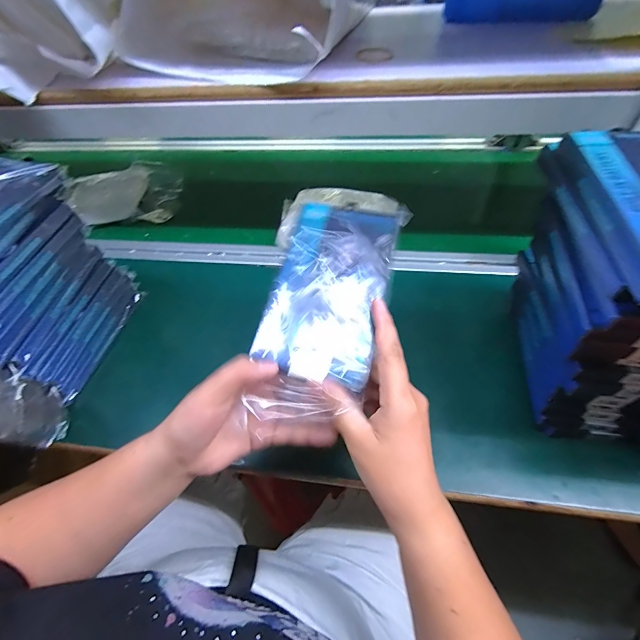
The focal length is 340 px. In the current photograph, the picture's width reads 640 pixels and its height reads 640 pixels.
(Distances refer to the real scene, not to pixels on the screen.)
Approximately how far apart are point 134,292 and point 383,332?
39.7cm

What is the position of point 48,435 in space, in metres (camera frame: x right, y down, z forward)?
(-0.306, 0.130, 0.386)

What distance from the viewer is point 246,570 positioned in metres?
0.34

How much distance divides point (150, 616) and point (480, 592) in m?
0.21

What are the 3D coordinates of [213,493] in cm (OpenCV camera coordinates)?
(-16.4, 26.5, 52.5)

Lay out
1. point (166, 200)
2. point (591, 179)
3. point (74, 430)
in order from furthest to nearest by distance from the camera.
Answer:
point (166, 200) → point (74, 430) → point (591, 179)

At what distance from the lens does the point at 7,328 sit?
1.081ft

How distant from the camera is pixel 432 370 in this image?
41.1 centimetres

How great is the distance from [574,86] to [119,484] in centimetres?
54.6

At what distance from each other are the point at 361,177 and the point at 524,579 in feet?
3.98

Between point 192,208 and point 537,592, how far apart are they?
4.438 ft

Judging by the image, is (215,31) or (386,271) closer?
(386,271)

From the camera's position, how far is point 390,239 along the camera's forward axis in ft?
1.02

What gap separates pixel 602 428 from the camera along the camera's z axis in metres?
0.34

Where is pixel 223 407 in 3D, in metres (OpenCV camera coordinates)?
(-0.073, 0.066, 0.259)

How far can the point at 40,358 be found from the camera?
36.7 cm

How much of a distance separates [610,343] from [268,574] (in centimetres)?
38.0

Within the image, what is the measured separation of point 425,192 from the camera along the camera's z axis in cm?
68.4

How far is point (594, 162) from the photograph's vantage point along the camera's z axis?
25.1 centimetres

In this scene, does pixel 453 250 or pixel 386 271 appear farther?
pixel 453 250

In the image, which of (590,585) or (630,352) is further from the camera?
(590,585)

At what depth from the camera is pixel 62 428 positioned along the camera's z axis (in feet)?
1.29

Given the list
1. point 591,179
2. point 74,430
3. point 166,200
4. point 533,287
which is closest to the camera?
point 591,179
